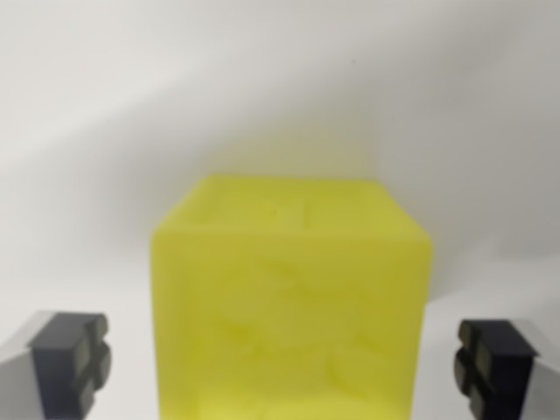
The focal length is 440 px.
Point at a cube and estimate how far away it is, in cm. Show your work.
Pixel: (290, 280)
Edge pixels: (153, 297), (425, 297)
Span in pixels = 425 − 153 = 272 px
Physical span ≈ 5.6 cm
Depth = focal length × physical span ÷ span in pixels = 440 × 5.6 ÷ 272 = 9.1 cm
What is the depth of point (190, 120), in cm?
13.0
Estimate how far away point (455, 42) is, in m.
0.124
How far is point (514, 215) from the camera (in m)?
0.139
